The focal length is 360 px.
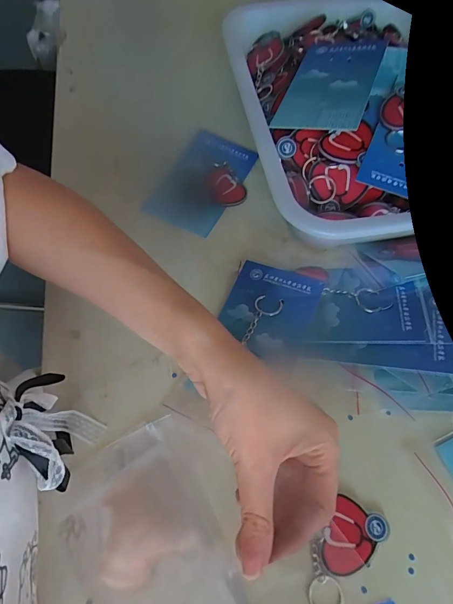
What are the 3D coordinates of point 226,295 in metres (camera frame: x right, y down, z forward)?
(0.000, -0.006, 0.345)

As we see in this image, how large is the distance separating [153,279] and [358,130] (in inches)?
8.83

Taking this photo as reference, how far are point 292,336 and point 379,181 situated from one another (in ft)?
0.486

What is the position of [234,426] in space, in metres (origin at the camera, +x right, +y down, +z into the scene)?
(0.005, 0.069, 0.200)

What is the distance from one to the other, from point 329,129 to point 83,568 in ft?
1.275

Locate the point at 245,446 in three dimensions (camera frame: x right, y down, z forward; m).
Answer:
(0.010, 0.080, 0.199)

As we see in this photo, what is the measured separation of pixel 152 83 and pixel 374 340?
3.027ft

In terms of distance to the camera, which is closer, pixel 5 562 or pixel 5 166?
pixel 5 562

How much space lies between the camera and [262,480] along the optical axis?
0.197 metres

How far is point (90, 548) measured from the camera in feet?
0.836

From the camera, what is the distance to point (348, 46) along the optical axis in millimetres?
365

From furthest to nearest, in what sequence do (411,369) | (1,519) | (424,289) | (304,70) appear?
(304,70) > (424,289) > (411,369) > (1,519)

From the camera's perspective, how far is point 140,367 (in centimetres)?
31.5

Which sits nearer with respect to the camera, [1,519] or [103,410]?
[1,519]

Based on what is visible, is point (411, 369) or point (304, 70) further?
point (304, 70)

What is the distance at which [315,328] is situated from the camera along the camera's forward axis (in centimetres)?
31.2

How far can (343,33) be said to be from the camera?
1.291ft

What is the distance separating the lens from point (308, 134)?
1.051 feet

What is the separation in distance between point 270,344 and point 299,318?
0.034m

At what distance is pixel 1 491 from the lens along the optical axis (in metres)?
0.177

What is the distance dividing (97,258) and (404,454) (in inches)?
11.08

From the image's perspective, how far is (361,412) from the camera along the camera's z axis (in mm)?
305

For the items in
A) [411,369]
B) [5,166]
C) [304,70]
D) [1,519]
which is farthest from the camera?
[304,70]
